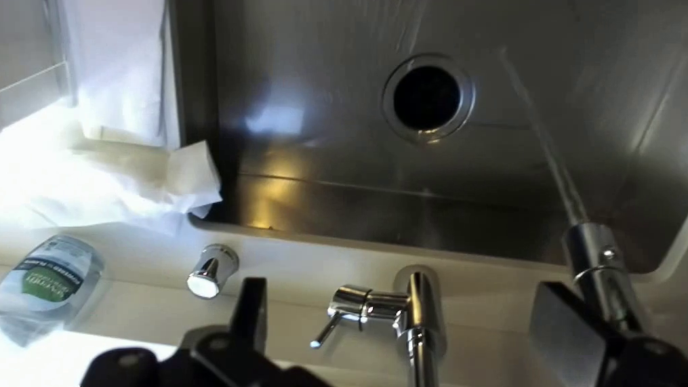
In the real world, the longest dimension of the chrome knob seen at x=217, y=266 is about 7.3 centimeters.
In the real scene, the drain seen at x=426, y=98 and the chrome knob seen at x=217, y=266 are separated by 35.1 centimeters, point to point.
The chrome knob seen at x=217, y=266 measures 4.3 centimeters across.
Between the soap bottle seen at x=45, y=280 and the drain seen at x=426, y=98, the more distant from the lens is the drain.
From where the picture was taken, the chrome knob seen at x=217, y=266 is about 59.4 centimeters away.
